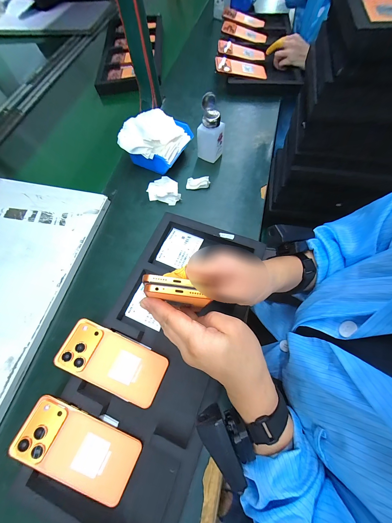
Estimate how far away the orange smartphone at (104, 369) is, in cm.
33.3
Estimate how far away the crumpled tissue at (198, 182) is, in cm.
50.4
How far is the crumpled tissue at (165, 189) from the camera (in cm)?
50.0
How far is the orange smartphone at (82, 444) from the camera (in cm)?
29.0
